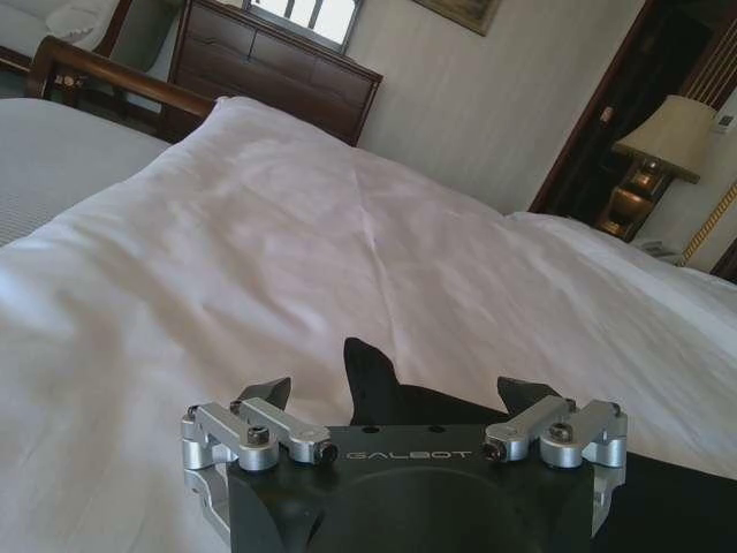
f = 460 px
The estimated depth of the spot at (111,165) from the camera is 96 cm.
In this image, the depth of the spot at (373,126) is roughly 329 cm.
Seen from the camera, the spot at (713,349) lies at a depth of 87 cm.
